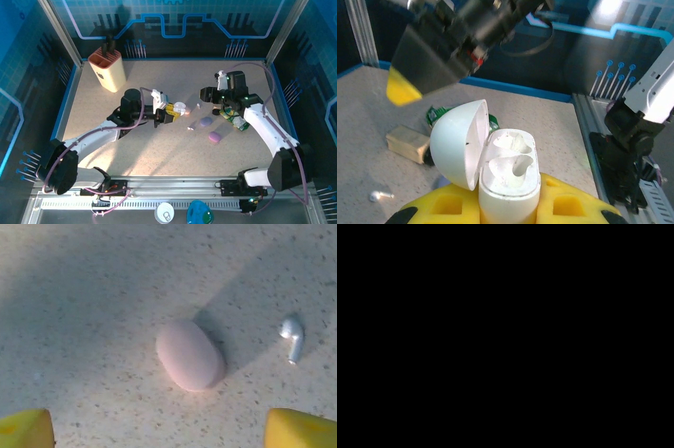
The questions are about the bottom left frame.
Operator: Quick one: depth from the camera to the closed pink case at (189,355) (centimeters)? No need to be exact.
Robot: 28 centimeters.
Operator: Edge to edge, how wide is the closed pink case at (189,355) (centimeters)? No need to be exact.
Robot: 4 centimeters.
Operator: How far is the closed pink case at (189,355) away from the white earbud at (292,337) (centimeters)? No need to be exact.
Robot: 8 centimeters.
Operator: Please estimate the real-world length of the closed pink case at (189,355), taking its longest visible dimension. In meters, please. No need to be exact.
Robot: 0.06 meters.
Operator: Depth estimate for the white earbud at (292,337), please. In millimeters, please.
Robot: 269 millimeters.
